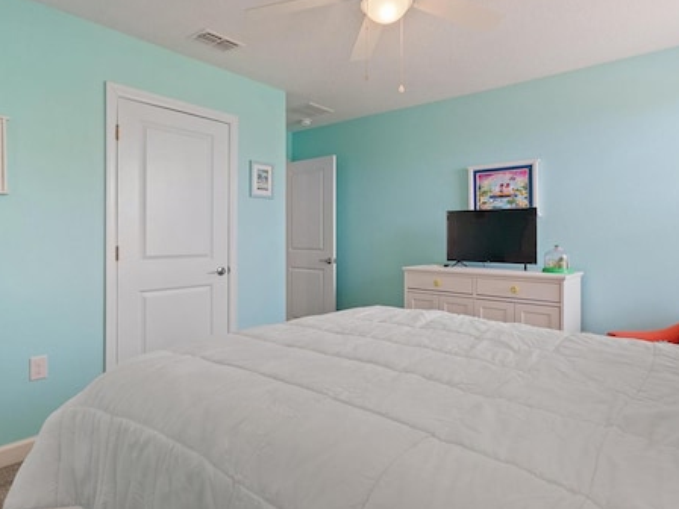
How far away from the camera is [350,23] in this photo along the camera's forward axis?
251cm

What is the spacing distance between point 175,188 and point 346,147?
2.19m

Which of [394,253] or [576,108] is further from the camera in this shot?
[394,253]

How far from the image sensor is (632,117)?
3.07 metres

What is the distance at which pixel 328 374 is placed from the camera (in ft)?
3.98

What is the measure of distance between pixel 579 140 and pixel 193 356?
318cm

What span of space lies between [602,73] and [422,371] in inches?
119

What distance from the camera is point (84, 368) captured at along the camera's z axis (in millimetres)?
2590

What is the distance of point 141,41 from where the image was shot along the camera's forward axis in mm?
2766

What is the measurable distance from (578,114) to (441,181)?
1193 millimetres

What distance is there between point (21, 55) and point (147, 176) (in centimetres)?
91

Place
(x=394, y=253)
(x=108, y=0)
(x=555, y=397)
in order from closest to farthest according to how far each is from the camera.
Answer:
(x=555, y=397) < (x=108, y=0) < (x=394, y=253)

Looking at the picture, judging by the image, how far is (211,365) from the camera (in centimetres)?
132

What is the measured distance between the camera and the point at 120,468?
1.15 meters

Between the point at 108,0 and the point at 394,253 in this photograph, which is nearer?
the point at 108,0

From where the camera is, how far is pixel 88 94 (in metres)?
2.55

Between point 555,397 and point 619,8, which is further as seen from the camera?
point 619,8

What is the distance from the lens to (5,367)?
228 cm

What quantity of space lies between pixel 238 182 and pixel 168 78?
0.89 metres

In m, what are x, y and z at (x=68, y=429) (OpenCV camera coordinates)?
(-0.80, 0.52, 1.33)

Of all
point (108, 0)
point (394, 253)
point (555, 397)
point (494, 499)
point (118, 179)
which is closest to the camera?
point (494, 499)

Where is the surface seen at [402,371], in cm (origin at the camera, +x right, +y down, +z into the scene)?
(18, 33, 125)

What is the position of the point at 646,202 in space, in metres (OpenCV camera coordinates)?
(2.13, -0.37, 3.06)
